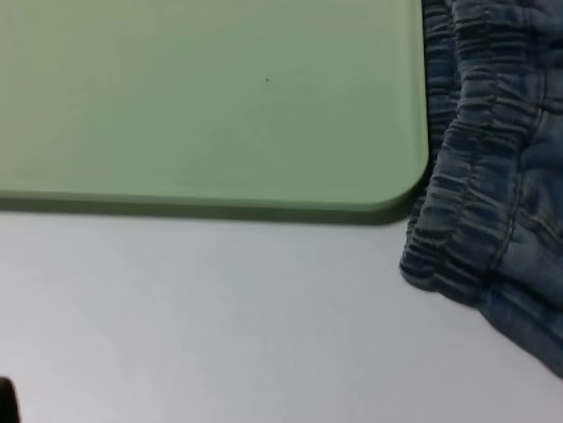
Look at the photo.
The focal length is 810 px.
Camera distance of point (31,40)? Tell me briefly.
Looking through the camera, point (31,40) is about 48.0 cm away.

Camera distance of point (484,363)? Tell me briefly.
Looking through the camera, point (484,363) is about 37.5 cm away.

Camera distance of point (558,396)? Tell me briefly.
Looking through the camera, point (558,396) is about 36.6 cm away.

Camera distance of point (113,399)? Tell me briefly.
Looking through the camera, point (113,399) is about 36.7 cm away.

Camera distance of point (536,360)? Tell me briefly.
Looking through the camera, point (536,360) is about 37.6 cm away.

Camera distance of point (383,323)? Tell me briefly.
Looking through the camera, point (383,323) is about 38.6 cm away.

